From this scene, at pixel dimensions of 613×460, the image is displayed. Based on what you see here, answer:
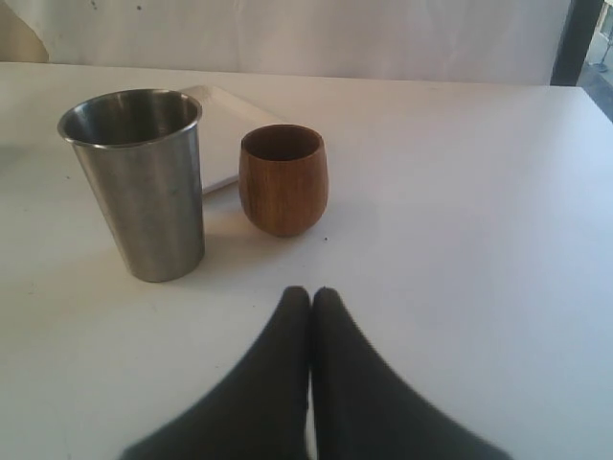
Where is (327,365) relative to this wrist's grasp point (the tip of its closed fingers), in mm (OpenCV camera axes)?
(2, -6, -37)

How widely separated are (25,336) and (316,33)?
52.8 centimetres

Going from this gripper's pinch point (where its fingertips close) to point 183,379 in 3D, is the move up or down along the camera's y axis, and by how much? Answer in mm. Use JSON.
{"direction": "down", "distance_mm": 69}

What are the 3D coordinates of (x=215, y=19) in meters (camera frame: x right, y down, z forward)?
(-0.128, -0.272, 0.681)

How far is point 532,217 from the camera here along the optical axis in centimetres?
41.5

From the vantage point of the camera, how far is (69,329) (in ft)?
1.05

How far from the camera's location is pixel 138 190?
0.29 metres

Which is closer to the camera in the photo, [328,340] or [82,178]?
[328,340]

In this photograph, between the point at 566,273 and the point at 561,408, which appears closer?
the point at 561,408

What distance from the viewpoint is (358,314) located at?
324 mm

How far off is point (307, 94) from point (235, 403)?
24.35 inches

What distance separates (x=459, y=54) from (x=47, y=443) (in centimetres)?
63.8

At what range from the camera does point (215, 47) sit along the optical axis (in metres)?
0.70

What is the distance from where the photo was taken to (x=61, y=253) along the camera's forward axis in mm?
384

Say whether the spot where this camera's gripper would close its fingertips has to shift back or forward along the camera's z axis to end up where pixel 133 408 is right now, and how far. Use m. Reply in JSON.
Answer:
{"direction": "forward", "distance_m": 0.150}

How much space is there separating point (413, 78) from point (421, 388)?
515mm

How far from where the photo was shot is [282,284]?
0.35 m

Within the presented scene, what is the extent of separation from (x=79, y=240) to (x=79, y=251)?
0.051ft

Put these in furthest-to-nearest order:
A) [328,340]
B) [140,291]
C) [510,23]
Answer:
[510,23] → [140,291] → [328,340]

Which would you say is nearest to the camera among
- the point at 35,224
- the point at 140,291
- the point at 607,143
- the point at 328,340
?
the point at 328,340

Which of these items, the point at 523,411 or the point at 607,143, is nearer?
the point at 523,411

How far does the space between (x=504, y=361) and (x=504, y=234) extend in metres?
0.13

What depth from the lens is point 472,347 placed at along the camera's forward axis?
30.2 cm

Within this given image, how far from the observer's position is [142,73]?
73.2 centimetres

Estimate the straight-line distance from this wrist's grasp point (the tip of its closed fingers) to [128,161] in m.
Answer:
0.20

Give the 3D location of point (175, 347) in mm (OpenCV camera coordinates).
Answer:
(-83, 89, 305)

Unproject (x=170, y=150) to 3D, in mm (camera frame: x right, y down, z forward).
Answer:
(-83, -36, 291)
